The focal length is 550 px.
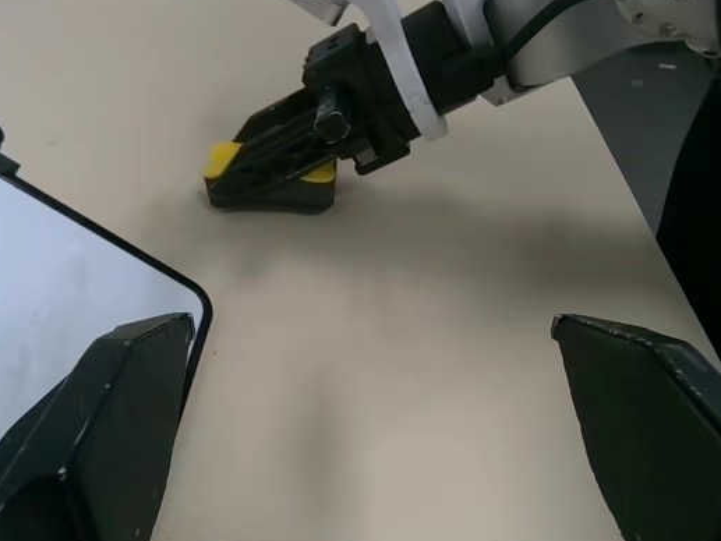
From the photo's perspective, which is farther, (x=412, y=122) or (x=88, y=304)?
(x=412, y=122)

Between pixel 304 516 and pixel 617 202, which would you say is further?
pixel 617 202

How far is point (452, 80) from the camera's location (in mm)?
237

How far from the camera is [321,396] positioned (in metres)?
0.214

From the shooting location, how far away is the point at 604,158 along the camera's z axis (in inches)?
13.31

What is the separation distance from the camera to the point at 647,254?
0.922ft

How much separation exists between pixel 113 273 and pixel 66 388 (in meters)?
0.155

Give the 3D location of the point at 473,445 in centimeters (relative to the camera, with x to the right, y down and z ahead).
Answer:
(4.1, 6.3, 19.9)

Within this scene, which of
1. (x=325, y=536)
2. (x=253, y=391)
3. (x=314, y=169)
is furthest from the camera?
(x=314, y=169)

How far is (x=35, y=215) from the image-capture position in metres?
0.198

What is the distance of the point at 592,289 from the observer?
10.23 inches

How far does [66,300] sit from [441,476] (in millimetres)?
146

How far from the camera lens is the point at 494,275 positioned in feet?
0.860

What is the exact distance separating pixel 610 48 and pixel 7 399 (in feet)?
0.842

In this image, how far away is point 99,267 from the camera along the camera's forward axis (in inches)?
8.09

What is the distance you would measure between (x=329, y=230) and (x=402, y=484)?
13.6 cm

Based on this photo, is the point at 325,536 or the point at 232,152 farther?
the point at 232,152

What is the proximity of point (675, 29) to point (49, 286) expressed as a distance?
0.835 ft

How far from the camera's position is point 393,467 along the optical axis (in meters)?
0.193

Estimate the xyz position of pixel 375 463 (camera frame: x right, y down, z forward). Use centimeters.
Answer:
(0.5, 6.9, 19.4)

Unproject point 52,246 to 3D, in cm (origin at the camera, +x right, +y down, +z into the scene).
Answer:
(-11.4, -0.9, 19.6)

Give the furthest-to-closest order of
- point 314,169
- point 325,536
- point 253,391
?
point 314,169 → point 253,391 → point 325,536

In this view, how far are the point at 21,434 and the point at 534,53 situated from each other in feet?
0.772
